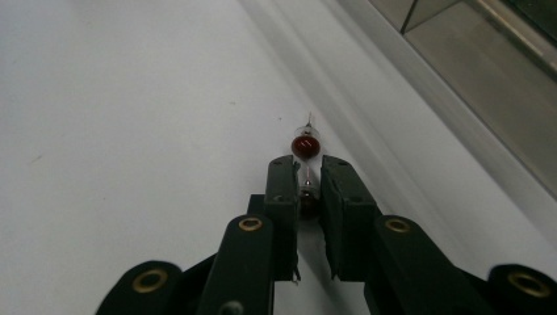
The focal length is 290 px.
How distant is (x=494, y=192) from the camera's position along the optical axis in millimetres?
109

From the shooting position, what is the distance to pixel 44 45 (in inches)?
5.75

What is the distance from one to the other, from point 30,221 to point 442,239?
0.164 metres

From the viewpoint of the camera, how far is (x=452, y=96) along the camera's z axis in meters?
0.122

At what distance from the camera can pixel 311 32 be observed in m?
0.137

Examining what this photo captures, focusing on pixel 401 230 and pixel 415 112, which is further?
pixel 415 112

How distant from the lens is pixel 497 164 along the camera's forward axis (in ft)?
0.367

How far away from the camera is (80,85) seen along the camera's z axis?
0.137 metres

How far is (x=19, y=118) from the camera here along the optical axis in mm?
133

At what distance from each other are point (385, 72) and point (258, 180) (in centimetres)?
7.4

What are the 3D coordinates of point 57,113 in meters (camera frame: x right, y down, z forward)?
(-0.104, -0.021, 0.133)

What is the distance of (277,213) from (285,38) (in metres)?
0.097

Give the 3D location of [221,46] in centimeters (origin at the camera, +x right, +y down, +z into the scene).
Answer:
(-2.8, -5.4, 13.8)

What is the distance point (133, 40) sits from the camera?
14.3cm

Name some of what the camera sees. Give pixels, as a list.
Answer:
- thin wire pin [305,146]

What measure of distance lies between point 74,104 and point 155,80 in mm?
40

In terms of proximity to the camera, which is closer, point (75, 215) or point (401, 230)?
point (401, 230)
